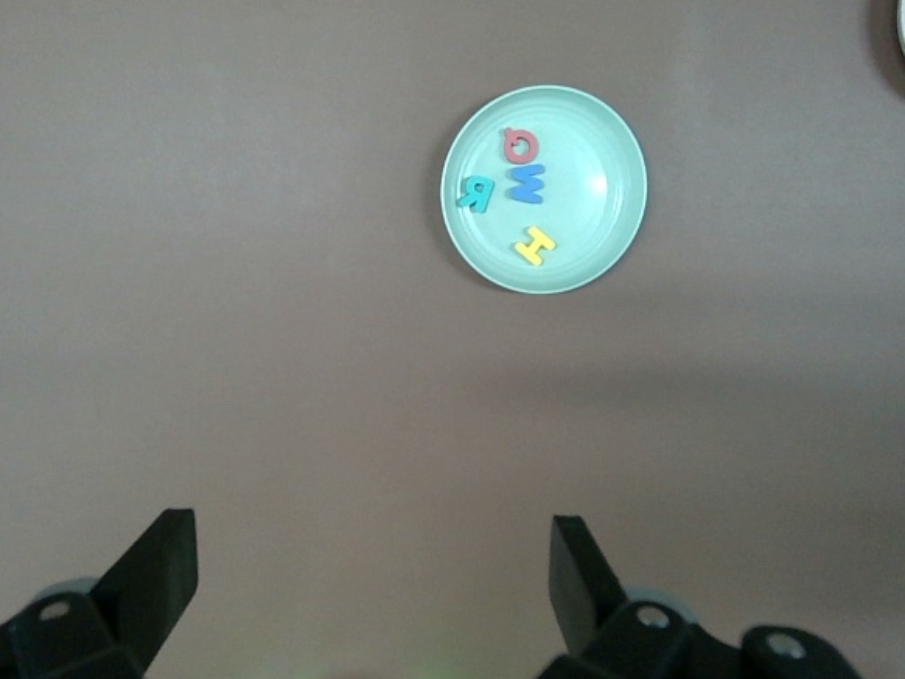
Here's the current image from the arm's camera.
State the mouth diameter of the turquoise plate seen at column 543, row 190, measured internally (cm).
19 centimetres.
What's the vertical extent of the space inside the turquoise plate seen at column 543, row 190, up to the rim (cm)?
2 centimetres.
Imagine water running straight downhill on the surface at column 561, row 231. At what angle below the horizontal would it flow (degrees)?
3°.
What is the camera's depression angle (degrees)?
78°.
